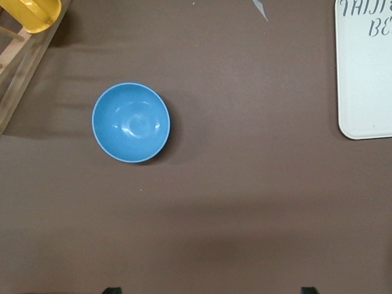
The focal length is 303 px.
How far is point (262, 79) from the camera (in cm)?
54.7
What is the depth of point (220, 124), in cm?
55.9
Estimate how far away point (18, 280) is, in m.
0.613
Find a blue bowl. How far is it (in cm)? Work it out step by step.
Position in the image: (131, 122)
Edge pixels: (131, 82), (131, 163)
Span in the image = 163 - 82 = 81 px
True span ≈ 13.8 cm
Distance from the camera = focal length * true span / span in the image = 303 * 13.8 / 81 = 51.6 cm
